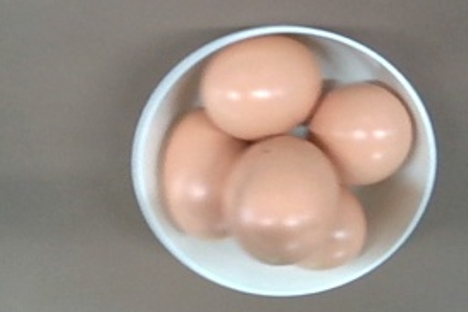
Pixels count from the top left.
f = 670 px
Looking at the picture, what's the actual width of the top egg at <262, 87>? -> Looks like 47mm.
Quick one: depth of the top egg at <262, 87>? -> It's roughly 246mm from the lens.
